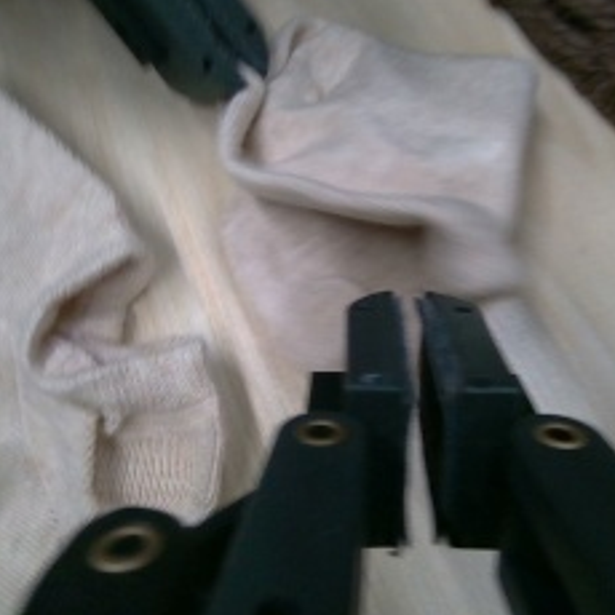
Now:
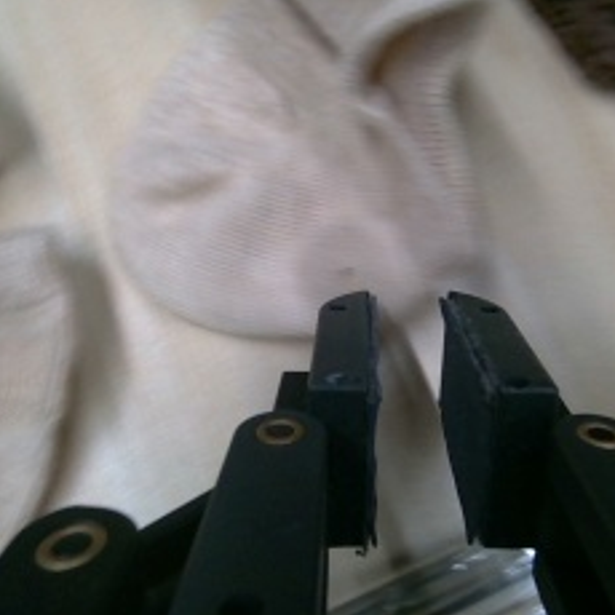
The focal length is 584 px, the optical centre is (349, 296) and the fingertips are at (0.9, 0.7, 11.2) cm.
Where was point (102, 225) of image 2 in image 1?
[238, 331]
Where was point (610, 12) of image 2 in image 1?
out of view
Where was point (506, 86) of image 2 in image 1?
[583, 182]
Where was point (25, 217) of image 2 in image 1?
[172, 325]
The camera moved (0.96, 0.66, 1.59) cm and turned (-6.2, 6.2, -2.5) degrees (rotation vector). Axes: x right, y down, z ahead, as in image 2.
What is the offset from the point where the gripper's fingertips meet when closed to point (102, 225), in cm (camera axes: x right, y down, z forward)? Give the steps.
Same point in image 1: (238, 331)
Lens distortion: small
Without the rotation = (238, 331) rotated by (6.2, -6.2, 2.5) degrees = (171, 261)
Parallax in x = 171 - 102 = 69 px
Pixels from centre = 171 - 349 = -178 px
Depth = (focal length · move right - pixels from centre · move ahead) / parallax = (584 · 0.96 - (-178) · 1.59) / 69 = (560.64 - (-283.02)) / 69 = 843.66 / 69 = 12.2 cm
Right of the camera = (x - centre x) · depth / focal length = (102 - 349) · 12.2 / 584 = -5.2 cm
Down from the camera = (y - centre y) · depth / focal length = (225 - 296) · 12.2 / 584 = -1.5 cm
From the fingertips = (right, down, depth) - fingertips = (-5.2, -1.5, 12.2) - (0.9, 0.7, 11.2) = (-6.1, -2.2, 1.0) cm
Would the fingertips close on that exact spot? no
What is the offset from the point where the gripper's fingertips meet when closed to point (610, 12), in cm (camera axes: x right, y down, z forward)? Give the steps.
Same point in image 1: out of view, so can't triangulate
Depth ≈ 12.6 cm
Right of the camera = (x - centre x) · depth / focal length = (610 - 349) · 12.6 / 584 = 5.6 cm
Down from the camera = (y - centre y) · depth / focal length = (12 - 296) · 12.6 / 584 = -6.1 cm
From the fingertips = (right, down, depth) - fingertips = (5.6, -6.1, 12.6) - (0.9, 0.7, 11.2) = (4.7, -6.8, 1.4) cm
Would the fingertips close on that exact spot? no
